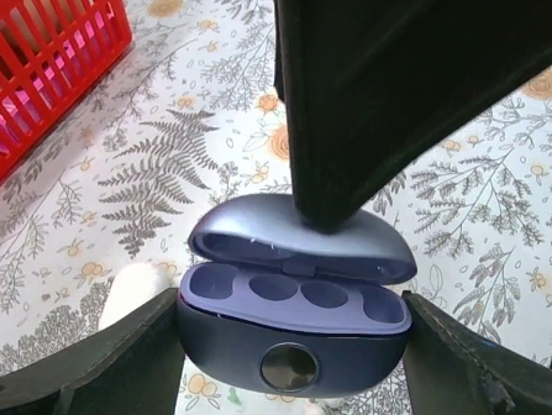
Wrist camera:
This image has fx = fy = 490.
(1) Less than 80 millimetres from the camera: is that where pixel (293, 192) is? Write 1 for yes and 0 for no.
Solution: 0
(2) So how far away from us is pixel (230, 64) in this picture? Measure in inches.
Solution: approximately 19.3 inches
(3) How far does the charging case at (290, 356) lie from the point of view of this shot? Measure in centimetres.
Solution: approximately 11.9 centimetres
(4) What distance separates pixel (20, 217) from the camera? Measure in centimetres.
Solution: approximately 41.9 centimetres
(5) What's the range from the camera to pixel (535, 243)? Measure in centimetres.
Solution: approximately 33.0 centimetres
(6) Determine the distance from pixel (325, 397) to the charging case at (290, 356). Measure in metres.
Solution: approximately 0.020 metres
